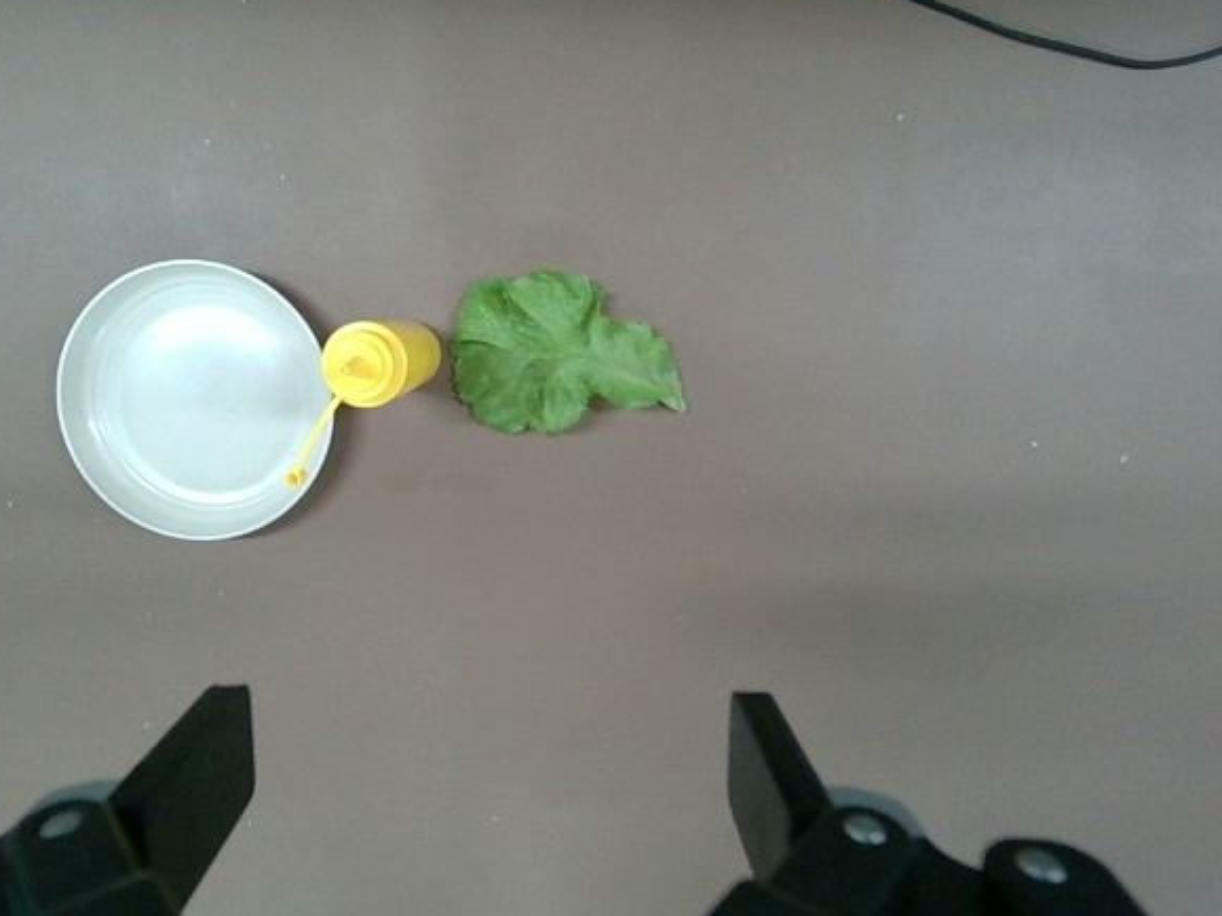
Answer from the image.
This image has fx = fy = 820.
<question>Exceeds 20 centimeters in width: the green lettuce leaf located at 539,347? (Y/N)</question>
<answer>N</answer>
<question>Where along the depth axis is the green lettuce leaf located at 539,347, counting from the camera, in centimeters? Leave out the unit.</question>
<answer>56.2</answer>
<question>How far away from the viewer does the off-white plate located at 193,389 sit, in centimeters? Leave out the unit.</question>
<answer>58.7</answer>
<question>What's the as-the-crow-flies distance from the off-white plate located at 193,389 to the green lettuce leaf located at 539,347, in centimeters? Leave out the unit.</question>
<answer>25.3</answer>
